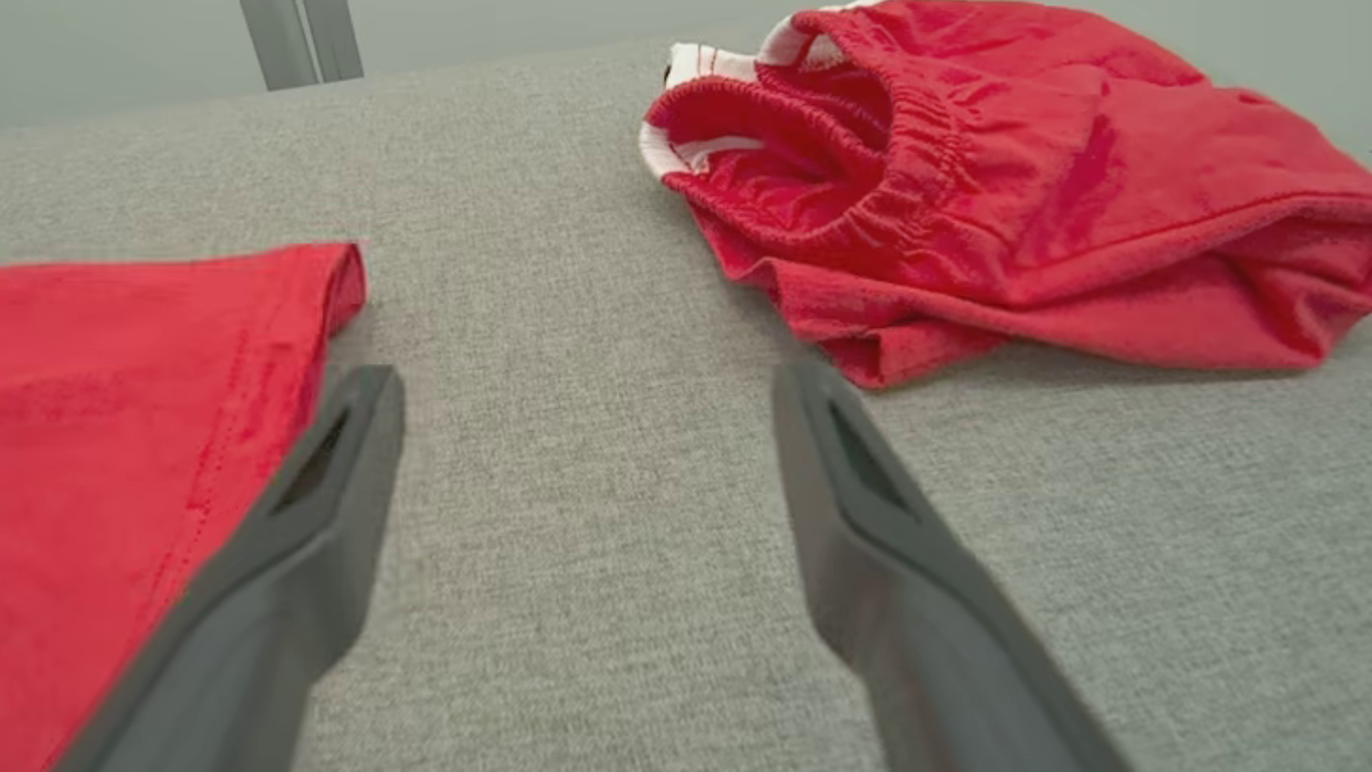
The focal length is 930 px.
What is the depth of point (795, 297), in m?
0.212
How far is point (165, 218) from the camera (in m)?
0.309
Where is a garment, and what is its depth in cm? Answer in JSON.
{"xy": [976, 180], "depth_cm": 21.6}
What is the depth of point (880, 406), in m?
0.217
